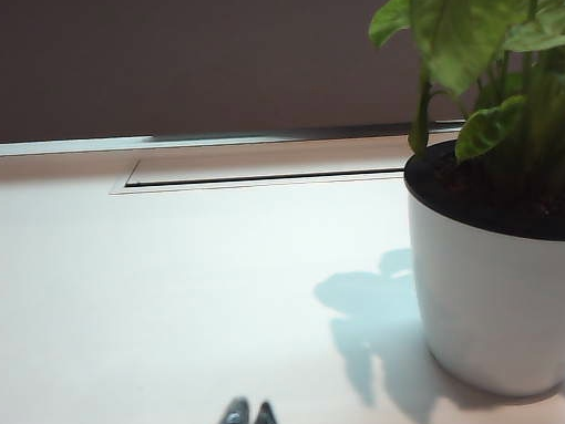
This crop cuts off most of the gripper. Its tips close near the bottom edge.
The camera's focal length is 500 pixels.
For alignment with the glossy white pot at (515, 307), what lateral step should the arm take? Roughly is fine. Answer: 5 inches to the right
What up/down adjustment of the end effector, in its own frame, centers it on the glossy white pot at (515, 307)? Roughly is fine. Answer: 3 inches down
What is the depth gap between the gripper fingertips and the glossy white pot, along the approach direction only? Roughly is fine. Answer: around 6 inches
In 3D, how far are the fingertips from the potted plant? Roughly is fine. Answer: around 7 inches
